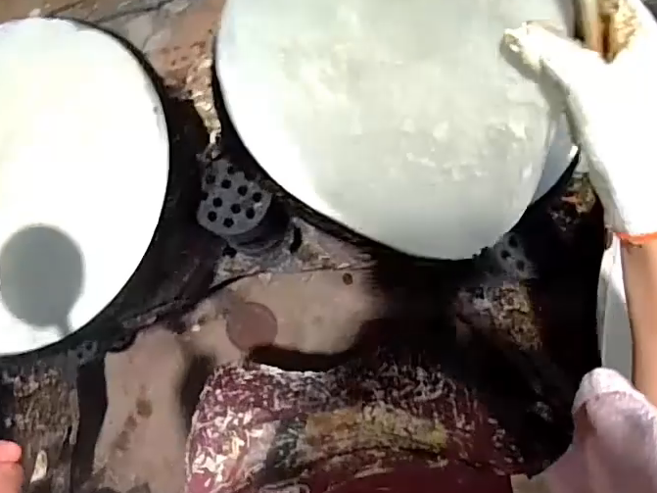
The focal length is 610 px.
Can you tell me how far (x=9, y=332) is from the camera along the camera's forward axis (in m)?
0.57

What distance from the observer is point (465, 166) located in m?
0.43

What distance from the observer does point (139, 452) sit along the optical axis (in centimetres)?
132.6

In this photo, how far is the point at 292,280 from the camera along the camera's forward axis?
1.39 m

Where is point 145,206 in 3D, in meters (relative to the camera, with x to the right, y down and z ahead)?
(-0.186, -0.046, 0.603)

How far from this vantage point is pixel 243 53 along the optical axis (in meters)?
0.58

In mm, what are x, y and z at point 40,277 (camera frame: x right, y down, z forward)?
(-299, 21, 581)

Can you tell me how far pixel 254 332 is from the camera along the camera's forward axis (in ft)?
4.48

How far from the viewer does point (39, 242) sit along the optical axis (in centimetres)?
57.9

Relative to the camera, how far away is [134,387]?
1331 mm

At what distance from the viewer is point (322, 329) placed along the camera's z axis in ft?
4.52

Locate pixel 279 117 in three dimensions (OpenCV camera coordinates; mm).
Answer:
(-45, -127, 580)
